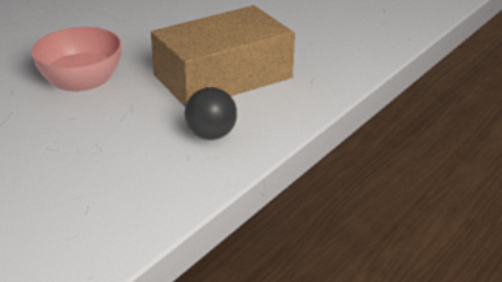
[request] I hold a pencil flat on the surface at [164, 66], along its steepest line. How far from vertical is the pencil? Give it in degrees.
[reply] 0
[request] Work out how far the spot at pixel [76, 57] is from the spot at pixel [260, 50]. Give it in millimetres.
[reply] 171
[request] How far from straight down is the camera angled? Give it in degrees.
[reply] 56
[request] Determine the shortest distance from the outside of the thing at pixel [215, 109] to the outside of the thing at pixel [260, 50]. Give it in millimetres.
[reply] 23
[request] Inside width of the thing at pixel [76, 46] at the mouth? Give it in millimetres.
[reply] 74
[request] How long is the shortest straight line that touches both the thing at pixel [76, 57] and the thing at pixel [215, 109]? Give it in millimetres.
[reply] 92
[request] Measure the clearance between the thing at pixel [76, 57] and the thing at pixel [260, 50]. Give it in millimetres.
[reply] 26
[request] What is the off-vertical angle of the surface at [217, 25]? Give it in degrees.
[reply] 90
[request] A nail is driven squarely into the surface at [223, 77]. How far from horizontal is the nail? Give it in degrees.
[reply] 0
